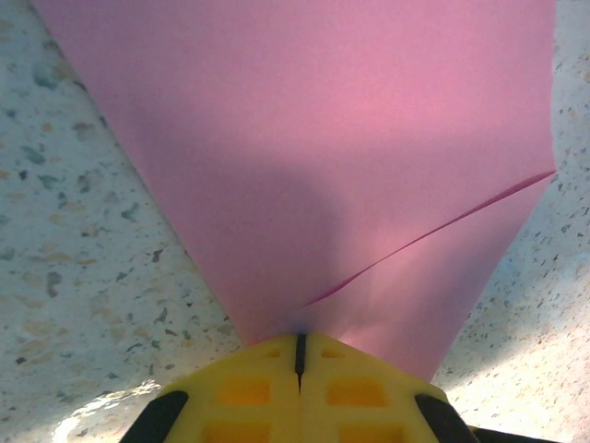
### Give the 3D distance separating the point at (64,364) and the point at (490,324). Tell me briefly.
Looks like 13.2 cm.

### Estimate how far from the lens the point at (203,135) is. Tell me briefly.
6.1 cm or so.

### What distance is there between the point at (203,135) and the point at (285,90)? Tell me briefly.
I'd say 1.7 cm.

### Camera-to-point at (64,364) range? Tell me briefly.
6.8 cm, roughly.

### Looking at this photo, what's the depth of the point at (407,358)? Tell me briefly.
Around 11.5 cm.

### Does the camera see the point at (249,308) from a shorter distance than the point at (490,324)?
Yes

